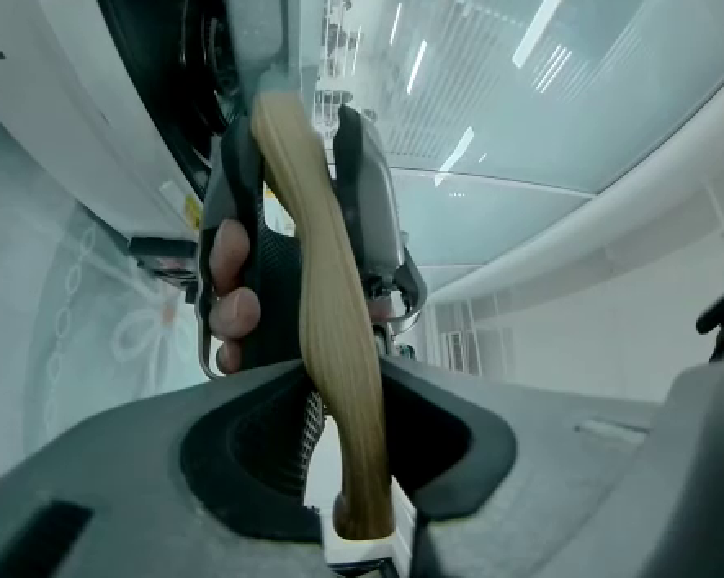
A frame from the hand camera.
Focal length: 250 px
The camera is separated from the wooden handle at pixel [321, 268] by 0.09 meters.
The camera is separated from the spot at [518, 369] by 2.75 meters.
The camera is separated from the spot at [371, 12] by 0.30 meters.
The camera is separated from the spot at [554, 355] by 2.26 meters.
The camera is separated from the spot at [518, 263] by 1.94 meters.
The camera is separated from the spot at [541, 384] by 2.42 meters.
